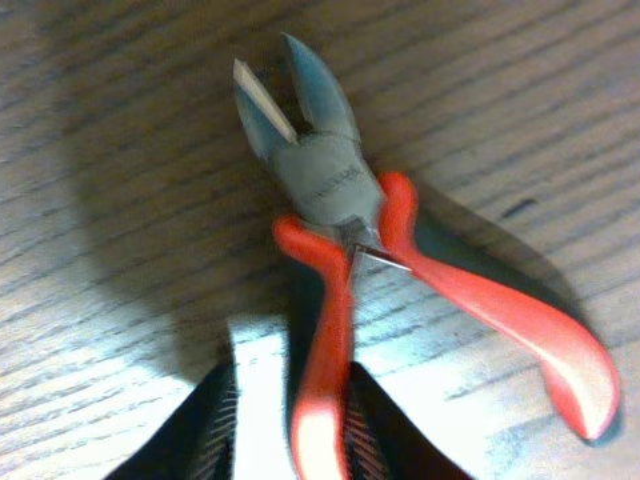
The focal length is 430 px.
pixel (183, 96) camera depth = 2.7 inches
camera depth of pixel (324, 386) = 3.6 inches
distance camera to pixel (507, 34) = 2.8 inches
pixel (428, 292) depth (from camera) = 3.6 inches
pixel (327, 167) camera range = 2.9 inches
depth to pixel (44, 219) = 2.9 inches
